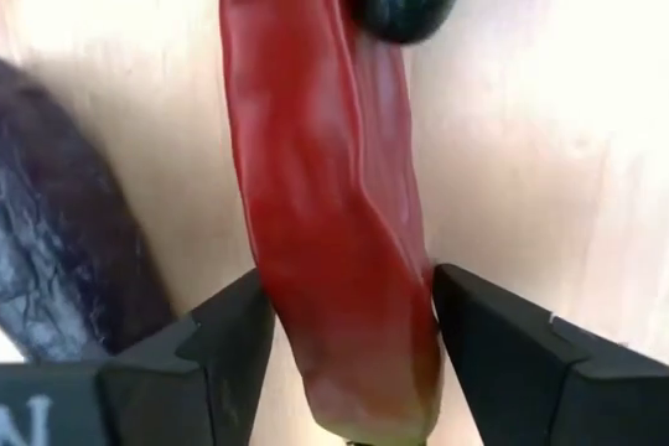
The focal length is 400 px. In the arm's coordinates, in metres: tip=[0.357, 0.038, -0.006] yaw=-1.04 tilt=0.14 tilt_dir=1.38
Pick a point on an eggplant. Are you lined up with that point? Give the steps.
Eggplant: at (36, 245)
Going straight down, the gripper lands at: (358, 290)
Gap right in the picture ≈ -0.073 m
Gap up in the picture ≈ 0.017 m
Picture right, in the arm's axes = (cos(yaw), sin(yaw)) = (cos(-1.04), sin(-1.04)) = (0.506, -0.862)
Picture up, in the arm's axes = (-sin(yaw), cos(yaw)) = (0.862, 0.506)
Move = gap right × picture right + gap up × picture up = -0.073 × (0.506, -0.862) + 0.017 × (0.862, 0.506) = (-0.022, 0.072) m
Goal = tip + move = (0.357, 0.038) + (-0.022, 0.072) = (0.335, 0.110) m
Distance to move = √((-0.022)² + 0.072²) = 0.075 m
Lined up (within 0.02 m)? 0.075 ≥ 0.02, so no
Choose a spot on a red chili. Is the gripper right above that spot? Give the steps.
Red chili: at (314, 78)
Going straight down, the gripper lands at: (358, 290)
Gap right in the picture ≈ -0.010 m
Gap up in the picture ≈ 0.052 m
Picture right, in the arm's axes = (cos(yaw), sin(yaw)) = (cos(-1.04), sin(-1.04)) = (0.506, -0.862)
Picture up, in the arm's axes = (-sin(yaw), cos(yaw)) = (0.862, 0.506)
Move = gap right × picture right + gap up × picture up = -0.010 × (0.506, -0.862) + 0.052 × (0.862, 0.506) = (0.040, 0.035) m
Goal = tip + move = (0.357, 0.038) + (0.040, 0.035) = (0.397, 0.073) m
Distance to move = √(0.040² + 0.035²) = 0.053 m
Lined up (within 0.02 m)? 0.053 ≥ 0.02, so no
